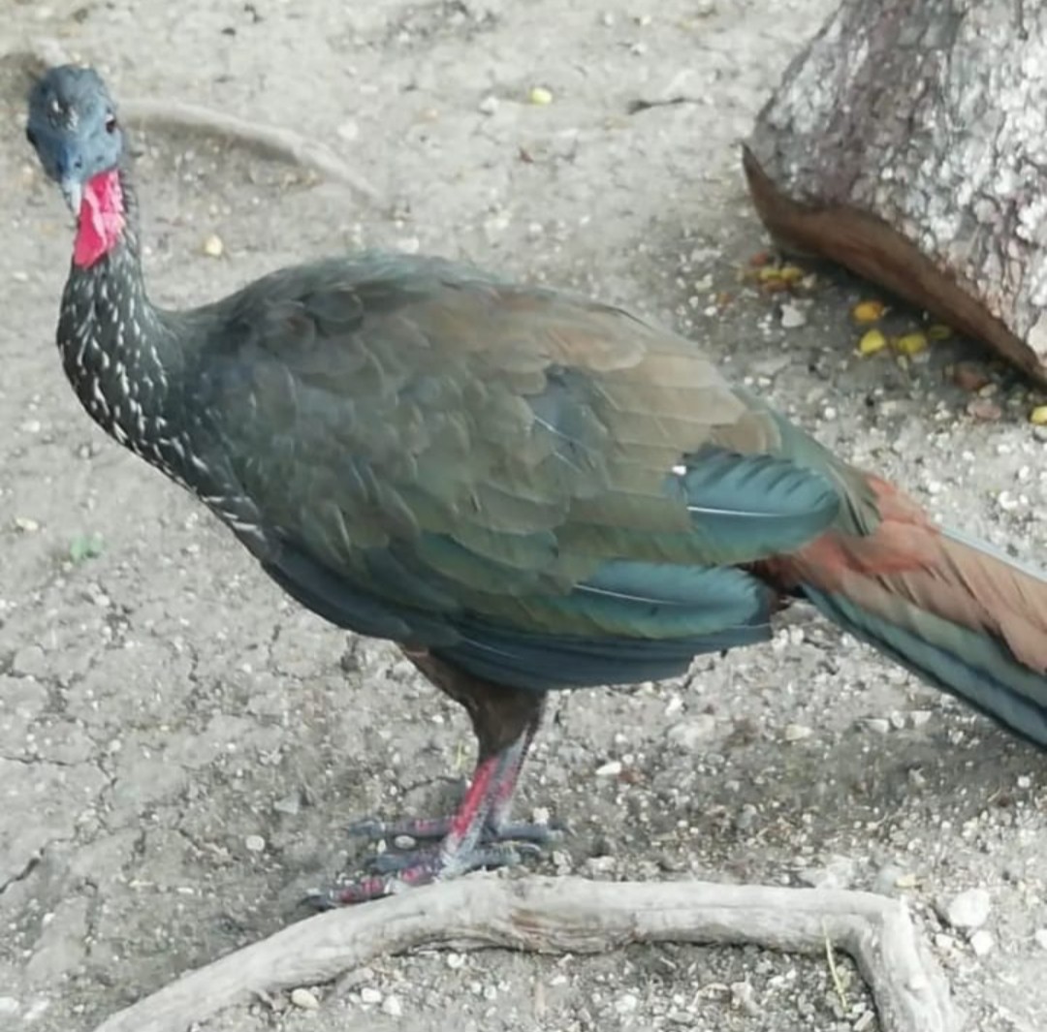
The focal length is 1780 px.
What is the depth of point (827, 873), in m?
3.141
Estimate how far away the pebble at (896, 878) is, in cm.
309.4
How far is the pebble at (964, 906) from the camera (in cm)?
299.8
